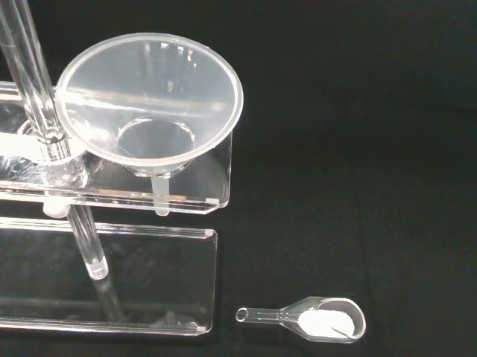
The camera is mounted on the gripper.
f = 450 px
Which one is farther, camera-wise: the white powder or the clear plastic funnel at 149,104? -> the white powder
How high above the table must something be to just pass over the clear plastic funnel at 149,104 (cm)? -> 21.7 centimetres
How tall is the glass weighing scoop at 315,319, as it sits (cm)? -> 1.8 centimetres
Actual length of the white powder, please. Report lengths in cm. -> 4.6 centimetres
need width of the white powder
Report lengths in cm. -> 2.1 centimetres
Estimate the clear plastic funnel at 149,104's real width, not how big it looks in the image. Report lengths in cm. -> 8.7 centimetres
